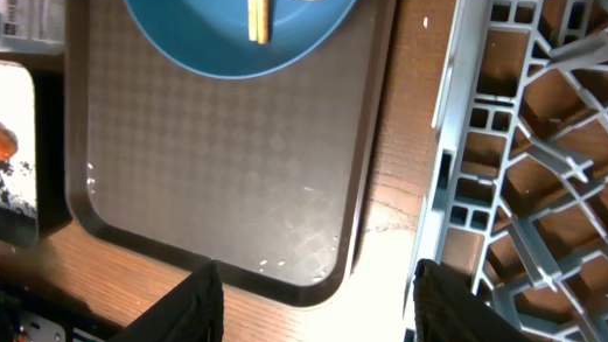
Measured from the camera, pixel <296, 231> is thirty-two centimetres away.
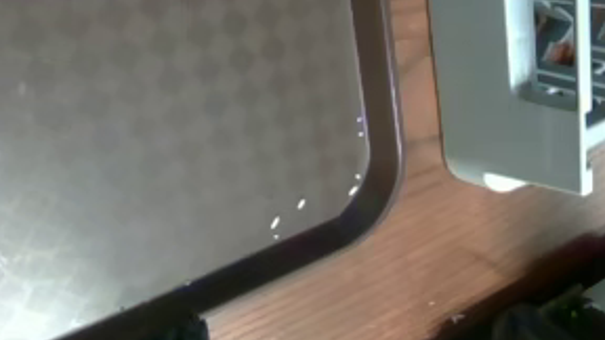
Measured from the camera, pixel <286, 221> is thirty-seven centimetres away.
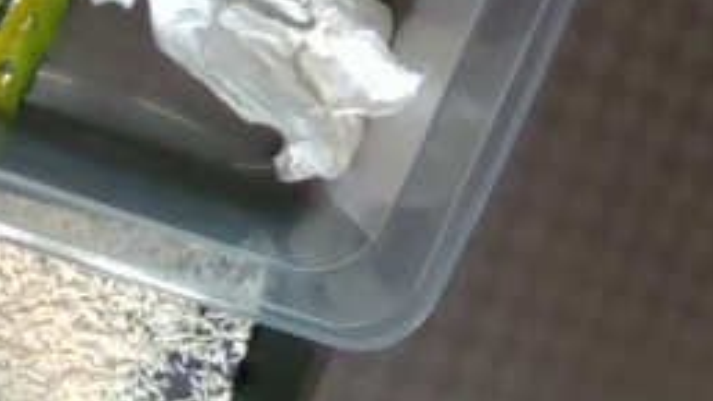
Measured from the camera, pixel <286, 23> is twenty-six centimetres away.
